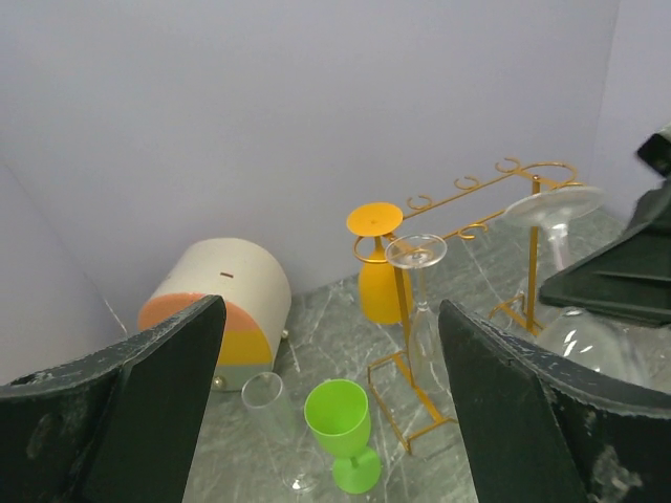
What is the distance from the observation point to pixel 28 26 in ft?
1.912

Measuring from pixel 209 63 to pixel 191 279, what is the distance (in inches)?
14.21

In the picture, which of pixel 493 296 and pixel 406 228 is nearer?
pixel 493 296

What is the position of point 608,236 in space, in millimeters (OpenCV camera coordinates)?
(635, -42, 941)

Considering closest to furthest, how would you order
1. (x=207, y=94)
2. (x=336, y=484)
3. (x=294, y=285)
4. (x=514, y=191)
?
(x=336, y=484) → (x=207, y=94) → (x=294, y=285) → (x=514, y=191)

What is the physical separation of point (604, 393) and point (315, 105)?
0.769 meters

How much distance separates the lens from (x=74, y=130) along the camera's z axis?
26.23 inches

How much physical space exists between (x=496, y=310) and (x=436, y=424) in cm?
28.5

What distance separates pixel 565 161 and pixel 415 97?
475mm

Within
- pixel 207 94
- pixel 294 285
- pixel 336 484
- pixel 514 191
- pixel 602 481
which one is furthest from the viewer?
pixel 514 191

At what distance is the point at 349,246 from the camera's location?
969 mm

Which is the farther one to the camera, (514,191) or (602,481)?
(514,191)

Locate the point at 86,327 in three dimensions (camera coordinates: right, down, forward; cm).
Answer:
(-43.5, 12.8, 71.4)

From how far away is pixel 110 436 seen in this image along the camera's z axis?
0.081m

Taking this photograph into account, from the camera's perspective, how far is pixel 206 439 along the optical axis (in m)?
0.715

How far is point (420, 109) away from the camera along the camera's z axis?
84.3 cm

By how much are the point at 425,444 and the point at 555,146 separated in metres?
0.779

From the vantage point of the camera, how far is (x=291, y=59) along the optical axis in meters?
0.718

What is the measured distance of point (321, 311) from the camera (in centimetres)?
92.2

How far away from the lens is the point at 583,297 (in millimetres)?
271

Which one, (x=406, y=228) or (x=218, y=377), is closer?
(x=218, y=377)

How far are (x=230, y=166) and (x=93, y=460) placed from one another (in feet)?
2.459

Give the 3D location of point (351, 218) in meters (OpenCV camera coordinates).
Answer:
(0.024, -0.049, 0.560)
